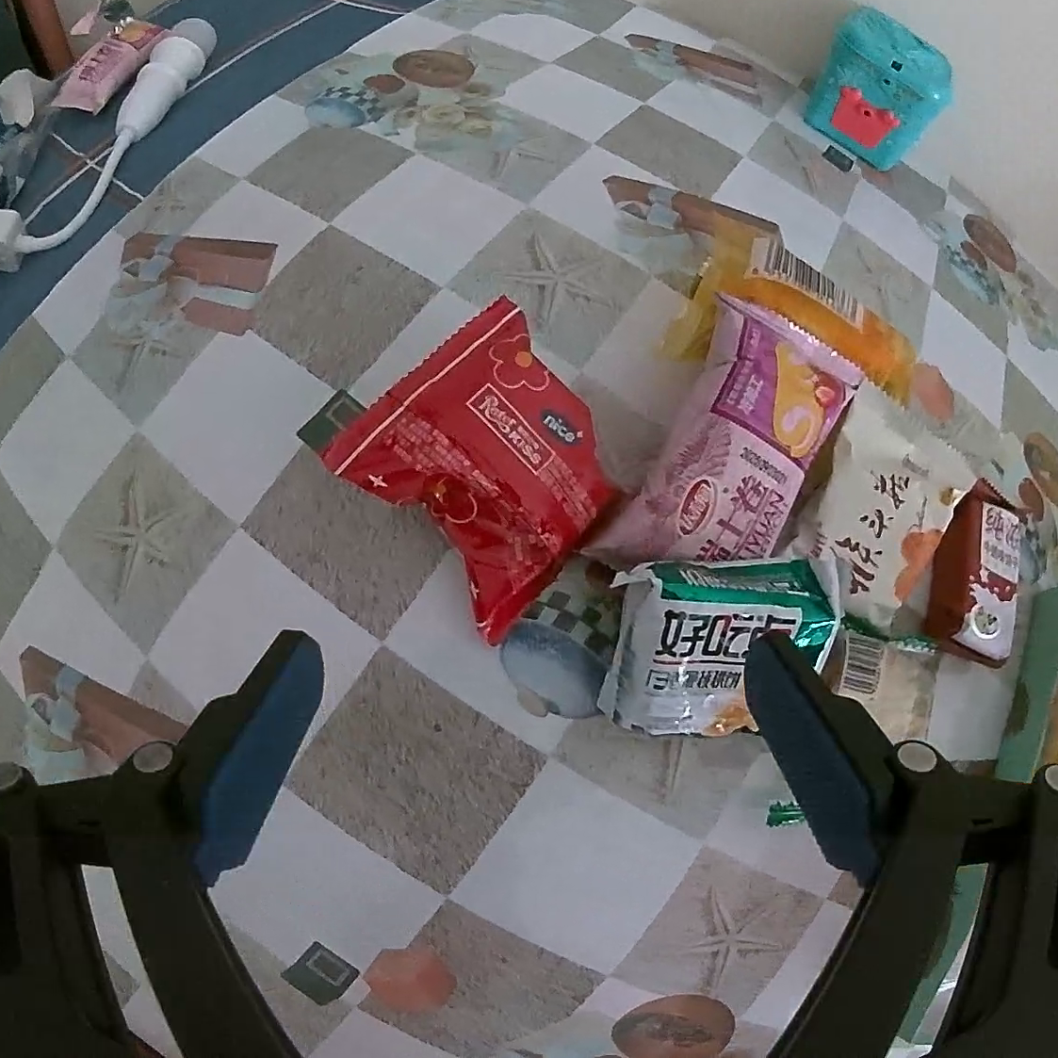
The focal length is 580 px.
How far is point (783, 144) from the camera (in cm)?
28.5
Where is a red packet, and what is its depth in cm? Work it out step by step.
Pixel: (482, 439)
Edges: (410, 373), (572, 550)
Size in the image = √((572 - 410)² + (550 - 373)²) = 240 px
Physical size ≈ 6.9 cm
Distance from the camera = focal length × physical size / size in the image = 580 × 6.9 / 240 = 16.7 cm
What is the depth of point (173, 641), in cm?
17.0
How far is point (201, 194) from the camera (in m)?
0.232
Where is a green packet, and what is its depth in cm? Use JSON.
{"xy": [691, 622], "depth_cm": 14.7}
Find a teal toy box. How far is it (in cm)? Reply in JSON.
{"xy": [886, 82], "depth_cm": 23.0}
